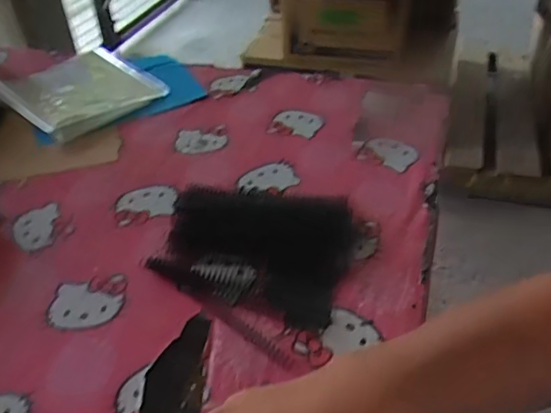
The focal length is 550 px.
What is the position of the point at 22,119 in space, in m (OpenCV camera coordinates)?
(-0.393, -0.135, 0.847)

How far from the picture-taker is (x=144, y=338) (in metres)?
0.548

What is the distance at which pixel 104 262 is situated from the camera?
62.7cm

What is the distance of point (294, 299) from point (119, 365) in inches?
7.33

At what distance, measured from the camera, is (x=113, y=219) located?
68.2 cm

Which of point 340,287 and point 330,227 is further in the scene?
point 330,227

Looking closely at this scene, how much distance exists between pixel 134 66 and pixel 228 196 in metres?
0.407

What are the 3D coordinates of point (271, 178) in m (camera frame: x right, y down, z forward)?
(-0.005, -0.037, 0.735)

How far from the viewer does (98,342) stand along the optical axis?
1.807 feet

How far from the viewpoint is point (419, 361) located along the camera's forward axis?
0.297 meters

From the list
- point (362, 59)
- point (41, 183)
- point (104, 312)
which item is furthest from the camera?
point (362, 59)

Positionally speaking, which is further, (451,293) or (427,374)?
(451,293)

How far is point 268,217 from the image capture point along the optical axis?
662mm

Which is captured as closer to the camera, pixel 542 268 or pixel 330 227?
pixel 330 227

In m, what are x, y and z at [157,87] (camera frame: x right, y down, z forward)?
(-0.198, -0.202, 0.927)

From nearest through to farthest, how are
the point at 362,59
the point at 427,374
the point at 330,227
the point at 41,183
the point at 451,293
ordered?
the point at 427,374, the point at 330,227, the point at 41,183, the point at 451,293, the point at 362,59

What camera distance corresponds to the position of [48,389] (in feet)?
1.673

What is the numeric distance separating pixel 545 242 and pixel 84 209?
5.157 feet

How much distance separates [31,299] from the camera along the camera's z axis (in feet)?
1.969

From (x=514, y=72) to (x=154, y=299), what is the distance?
2389 mm

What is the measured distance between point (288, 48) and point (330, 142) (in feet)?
4.130

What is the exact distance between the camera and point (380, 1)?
172.7cm
